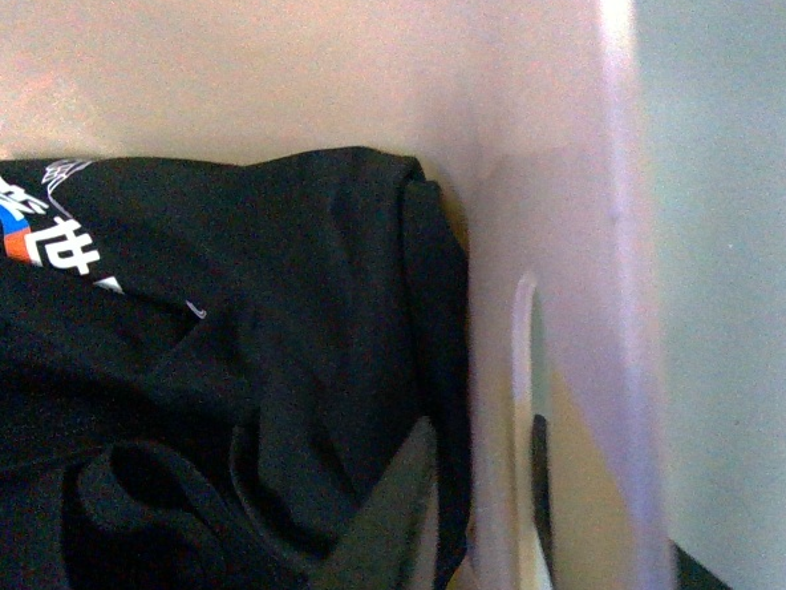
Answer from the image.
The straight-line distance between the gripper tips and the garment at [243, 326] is 0.121 m.
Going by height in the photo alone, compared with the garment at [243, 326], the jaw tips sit lower.
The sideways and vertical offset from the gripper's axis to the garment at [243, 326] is 0.075 m to the left and 0.032 m down.
